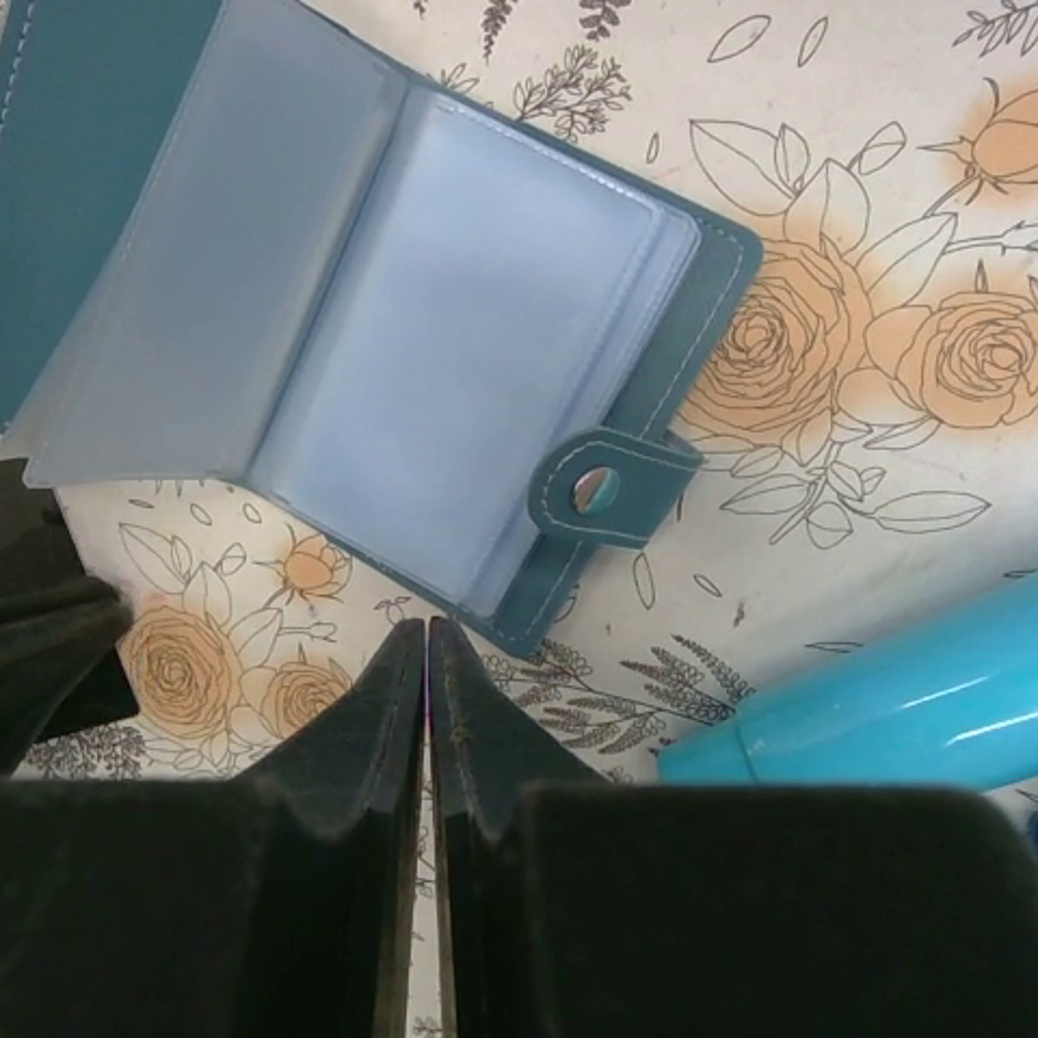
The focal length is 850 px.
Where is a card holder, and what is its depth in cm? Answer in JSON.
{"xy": [377, 303], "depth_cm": 18.7}
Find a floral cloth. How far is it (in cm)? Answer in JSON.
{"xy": [900, 411], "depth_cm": 16.8}
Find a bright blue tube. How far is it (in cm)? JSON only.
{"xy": [997, 693], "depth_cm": 14.5}
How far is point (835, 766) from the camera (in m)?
0.156
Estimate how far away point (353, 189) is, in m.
0.188
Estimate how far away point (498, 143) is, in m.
0.175
